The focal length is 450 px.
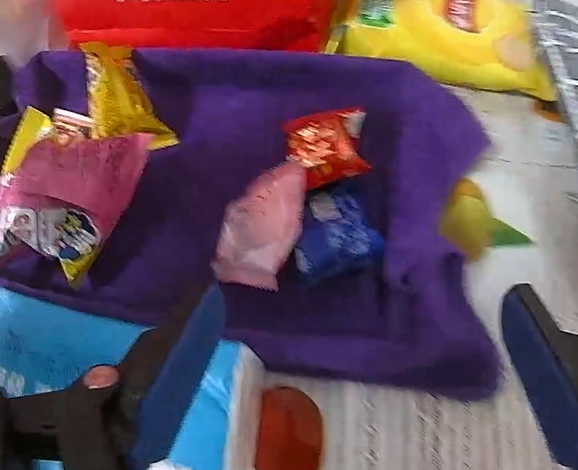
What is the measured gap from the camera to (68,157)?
22.7 centimetres

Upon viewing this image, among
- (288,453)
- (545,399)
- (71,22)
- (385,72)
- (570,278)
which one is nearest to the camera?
(545,399)

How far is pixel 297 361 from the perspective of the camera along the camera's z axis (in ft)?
0.65

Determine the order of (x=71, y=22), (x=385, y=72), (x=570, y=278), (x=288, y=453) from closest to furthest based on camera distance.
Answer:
1. (x=288, y=453)
2. (x=570, y=278)
3. (x=385, y=72)
4. (x=71, y=22)

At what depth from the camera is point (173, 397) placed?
85 mm

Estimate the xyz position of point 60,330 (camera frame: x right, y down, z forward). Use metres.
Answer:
(-0.103, 0.045, 0.178)

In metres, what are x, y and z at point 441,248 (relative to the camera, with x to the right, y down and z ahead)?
(0.074, 0.008, 0.209)

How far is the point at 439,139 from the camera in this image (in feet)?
0.87

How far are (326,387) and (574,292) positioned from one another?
0.512ft

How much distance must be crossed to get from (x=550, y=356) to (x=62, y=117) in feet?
1.15

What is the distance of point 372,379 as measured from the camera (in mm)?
212

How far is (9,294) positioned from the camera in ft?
0.62

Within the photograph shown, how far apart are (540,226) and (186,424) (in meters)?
0.23

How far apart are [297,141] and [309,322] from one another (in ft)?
0.37

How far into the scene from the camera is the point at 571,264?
23.6 cm

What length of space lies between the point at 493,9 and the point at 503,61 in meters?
0.06

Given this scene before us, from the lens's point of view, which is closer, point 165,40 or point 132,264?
point 132,264

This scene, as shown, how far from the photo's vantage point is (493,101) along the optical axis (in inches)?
12.23

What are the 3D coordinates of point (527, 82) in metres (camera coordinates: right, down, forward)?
(0.185, -0.117, 0.297)

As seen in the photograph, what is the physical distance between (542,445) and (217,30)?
33.8cm

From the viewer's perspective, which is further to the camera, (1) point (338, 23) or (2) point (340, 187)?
(1) point (338, 23)

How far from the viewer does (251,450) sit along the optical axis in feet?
0.64

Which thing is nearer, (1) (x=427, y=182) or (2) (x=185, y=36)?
(1) (x=427, y=182)
